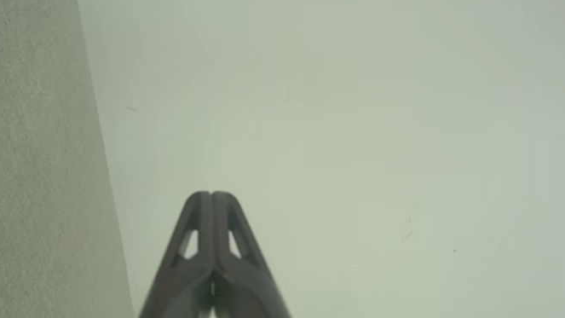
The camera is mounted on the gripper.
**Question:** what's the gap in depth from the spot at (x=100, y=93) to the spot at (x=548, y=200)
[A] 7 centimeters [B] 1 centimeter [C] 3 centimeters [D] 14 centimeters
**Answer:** [D]

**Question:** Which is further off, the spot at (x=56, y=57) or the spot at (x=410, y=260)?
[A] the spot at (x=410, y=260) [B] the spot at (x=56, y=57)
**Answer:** [A]

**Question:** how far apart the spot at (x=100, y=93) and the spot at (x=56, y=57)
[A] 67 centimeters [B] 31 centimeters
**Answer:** [B]

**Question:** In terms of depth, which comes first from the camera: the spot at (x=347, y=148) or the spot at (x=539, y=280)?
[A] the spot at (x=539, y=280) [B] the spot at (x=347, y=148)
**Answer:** [B]

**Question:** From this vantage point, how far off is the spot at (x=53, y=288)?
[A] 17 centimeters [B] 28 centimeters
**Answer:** [B]

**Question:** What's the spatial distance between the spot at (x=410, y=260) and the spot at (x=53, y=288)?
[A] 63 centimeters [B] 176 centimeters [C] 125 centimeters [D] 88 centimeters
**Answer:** [A]

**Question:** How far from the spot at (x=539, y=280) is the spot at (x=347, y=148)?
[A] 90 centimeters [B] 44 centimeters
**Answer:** [B]

